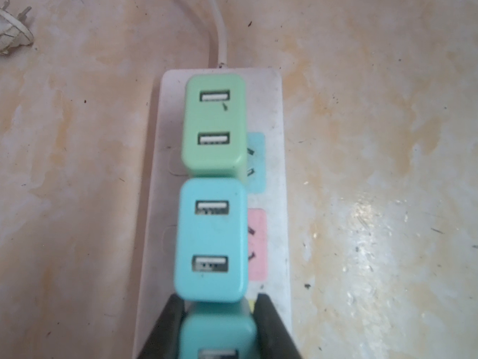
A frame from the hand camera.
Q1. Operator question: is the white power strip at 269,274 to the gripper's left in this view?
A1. no

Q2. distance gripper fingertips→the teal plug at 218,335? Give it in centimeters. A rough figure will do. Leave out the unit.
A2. 2

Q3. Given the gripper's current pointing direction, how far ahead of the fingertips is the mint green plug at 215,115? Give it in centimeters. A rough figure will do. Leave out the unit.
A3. 3

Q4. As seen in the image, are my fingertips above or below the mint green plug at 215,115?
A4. below

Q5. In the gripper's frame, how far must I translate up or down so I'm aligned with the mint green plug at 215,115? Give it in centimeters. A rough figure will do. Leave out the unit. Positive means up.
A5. 6

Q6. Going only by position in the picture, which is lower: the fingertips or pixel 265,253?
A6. the fingertips

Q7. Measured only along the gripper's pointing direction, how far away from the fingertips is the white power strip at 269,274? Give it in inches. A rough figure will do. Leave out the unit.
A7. 1

